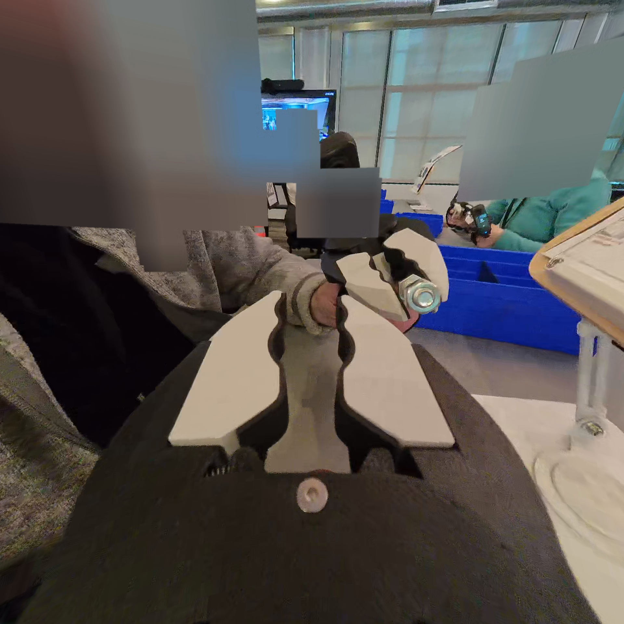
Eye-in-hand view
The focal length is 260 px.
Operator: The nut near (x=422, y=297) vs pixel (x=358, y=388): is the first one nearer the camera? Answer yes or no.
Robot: no
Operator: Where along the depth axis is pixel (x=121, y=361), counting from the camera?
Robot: Looks like 24.9 cm.
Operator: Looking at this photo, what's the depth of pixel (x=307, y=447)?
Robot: Depth: 26.5 cm.
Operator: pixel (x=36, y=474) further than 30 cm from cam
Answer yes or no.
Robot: no
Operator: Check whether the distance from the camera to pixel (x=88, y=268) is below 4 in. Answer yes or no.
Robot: no
